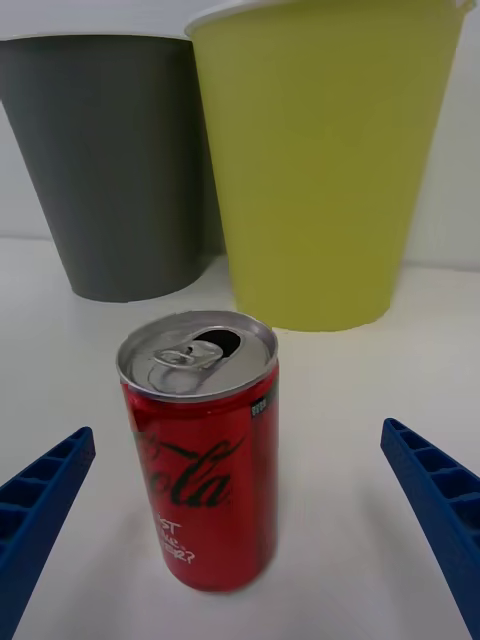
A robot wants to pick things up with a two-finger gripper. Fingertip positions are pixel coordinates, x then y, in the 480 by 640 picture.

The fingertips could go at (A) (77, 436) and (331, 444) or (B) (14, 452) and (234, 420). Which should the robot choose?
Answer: A

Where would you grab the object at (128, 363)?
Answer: [[100, 429], [306, 403]]

